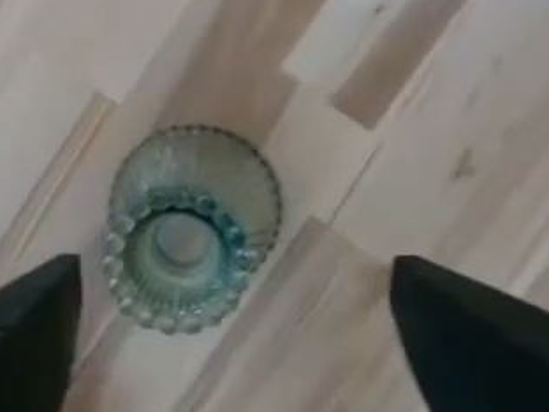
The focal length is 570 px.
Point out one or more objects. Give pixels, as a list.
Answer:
- clear glass holder [192, 228]

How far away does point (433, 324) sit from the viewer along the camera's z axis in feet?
0.304

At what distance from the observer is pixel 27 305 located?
0.078 meters

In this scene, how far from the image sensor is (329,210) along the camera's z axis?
143 millimetres

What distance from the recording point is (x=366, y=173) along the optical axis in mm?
142

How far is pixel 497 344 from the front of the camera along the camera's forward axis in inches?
3.10
